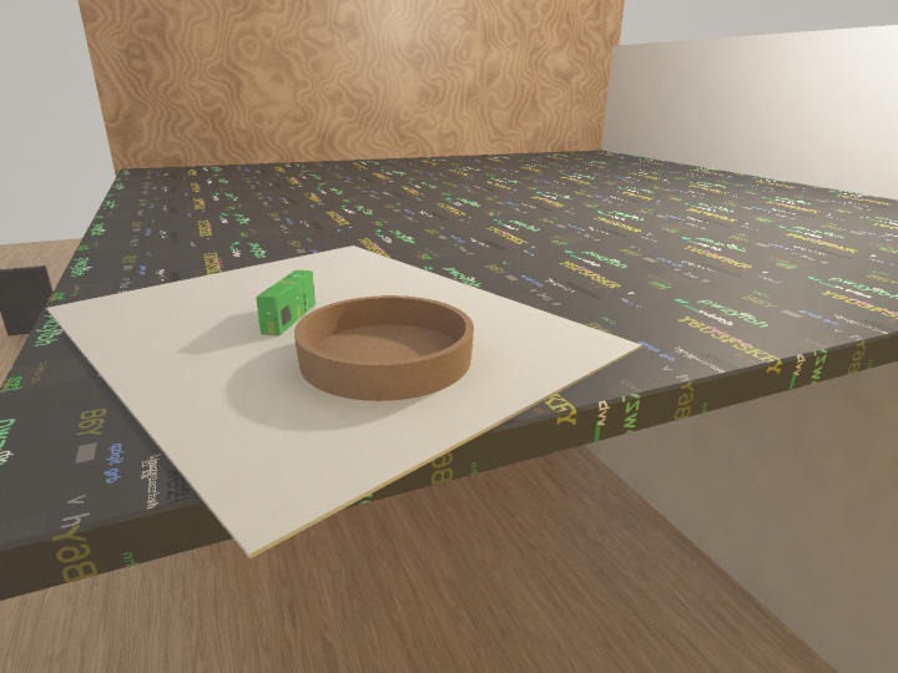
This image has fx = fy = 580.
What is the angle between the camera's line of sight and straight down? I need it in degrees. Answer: 66
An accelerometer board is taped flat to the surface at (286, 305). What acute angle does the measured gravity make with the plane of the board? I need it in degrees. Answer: 0
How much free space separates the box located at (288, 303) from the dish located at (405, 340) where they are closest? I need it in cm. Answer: 2.9
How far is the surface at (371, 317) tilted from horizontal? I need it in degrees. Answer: 87
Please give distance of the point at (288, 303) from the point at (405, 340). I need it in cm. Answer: 9.2
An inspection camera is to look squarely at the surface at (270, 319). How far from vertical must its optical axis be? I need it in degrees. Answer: 90
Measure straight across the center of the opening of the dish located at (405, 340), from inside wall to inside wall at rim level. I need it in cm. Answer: 10.3
